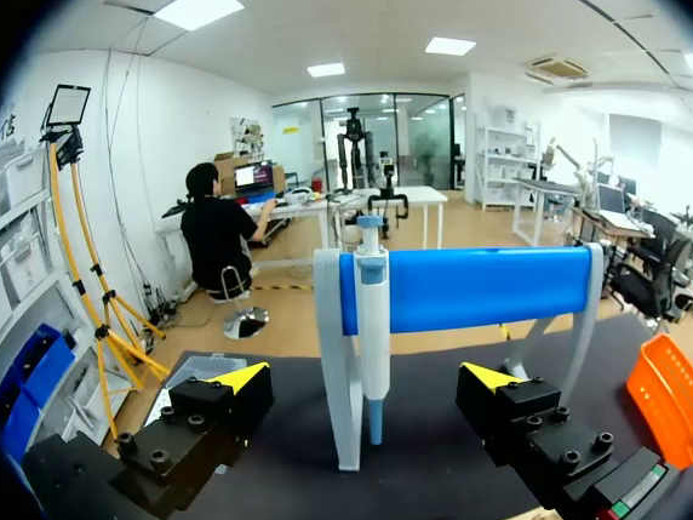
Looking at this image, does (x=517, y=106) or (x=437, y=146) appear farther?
(x=437, y=146)

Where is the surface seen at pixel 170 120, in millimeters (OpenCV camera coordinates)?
(-1975, -1564, 2046)

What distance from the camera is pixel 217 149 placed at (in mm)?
3088

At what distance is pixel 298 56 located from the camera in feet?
9.49

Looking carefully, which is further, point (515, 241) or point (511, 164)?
point (511, 164)

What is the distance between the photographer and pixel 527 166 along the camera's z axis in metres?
3.56

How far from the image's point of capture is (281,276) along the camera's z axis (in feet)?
7.89

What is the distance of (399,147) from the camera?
515.4cm

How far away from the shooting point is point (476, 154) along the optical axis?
383.0cm

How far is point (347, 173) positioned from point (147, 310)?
8.545ft

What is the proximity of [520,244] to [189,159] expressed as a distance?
407.5 cm

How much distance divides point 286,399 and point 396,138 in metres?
5.64

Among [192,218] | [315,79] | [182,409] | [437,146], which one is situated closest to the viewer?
[182,409]

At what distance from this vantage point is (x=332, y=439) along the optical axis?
0.987 ft

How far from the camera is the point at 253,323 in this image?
69.67 inches

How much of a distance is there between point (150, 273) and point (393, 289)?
2.58 metres

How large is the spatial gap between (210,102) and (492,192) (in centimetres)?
461.4

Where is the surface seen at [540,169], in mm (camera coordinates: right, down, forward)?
(3493, -1733, 3501)

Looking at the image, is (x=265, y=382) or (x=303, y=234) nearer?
(x=265, y=382)

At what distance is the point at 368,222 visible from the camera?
0.18 meters

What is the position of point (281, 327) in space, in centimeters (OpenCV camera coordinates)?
(-45.8, 47.0, 172.4)

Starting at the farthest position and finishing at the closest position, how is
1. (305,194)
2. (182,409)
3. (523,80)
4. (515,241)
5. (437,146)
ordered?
1. (437,146)
2. (523,80)
3. (515,241)
4. (305,194)
5. (182,409)

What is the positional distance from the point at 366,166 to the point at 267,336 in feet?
7.30
